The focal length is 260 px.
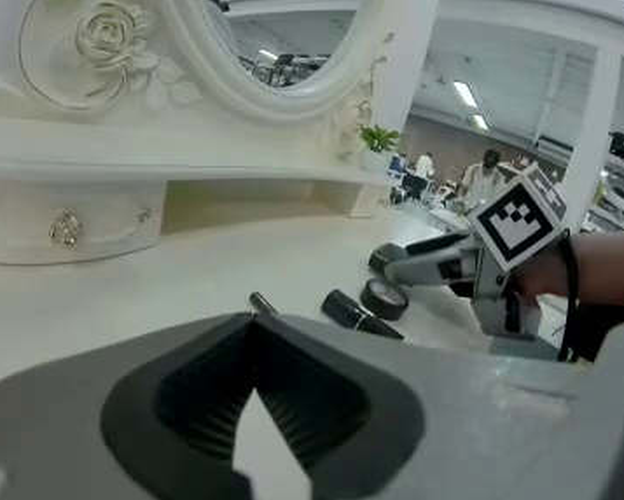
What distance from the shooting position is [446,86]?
3906 millimetres

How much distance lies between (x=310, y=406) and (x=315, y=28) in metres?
4.404

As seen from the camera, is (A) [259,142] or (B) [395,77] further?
(B) [395,77]

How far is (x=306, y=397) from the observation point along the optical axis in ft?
0.290

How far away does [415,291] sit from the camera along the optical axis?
361 millimetres

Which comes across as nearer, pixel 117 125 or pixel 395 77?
pixel 117 125

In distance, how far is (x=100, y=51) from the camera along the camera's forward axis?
0.145 m

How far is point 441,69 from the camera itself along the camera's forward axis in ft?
11.496

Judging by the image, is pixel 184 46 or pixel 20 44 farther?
pixel 184 46

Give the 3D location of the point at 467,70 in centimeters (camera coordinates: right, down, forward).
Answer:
(246.6, -244.4, 320.8)

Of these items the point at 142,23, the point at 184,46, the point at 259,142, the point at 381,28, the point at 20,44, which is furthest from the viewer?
the point at 381,28

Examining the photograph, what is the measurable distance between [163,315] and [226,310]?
50 mm

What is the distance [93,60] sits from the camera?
148 mm

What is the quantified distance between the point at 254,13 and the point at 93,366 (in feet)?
15.910

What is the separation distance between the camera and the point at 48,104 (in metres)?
0.143

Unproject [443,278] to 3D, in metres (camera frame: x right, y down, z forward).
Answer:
(0.142, 0.035, 0.291)

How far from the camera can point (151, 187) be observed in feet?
0.612

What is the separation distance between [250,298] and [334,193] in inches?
14.43

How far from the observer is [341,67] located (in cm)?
44.5

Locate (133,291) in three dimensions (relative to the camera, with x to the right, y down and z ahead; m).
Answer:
(-0.132, 0.038, 0.175)

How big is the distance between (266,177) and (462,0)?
3239 millimetres

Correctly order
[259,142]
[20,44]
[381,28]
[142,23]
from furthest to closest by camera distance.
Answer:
[381,28]
[259,142]
[142,23]
[20,44]

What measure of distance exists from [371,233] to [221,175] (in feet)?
1.115
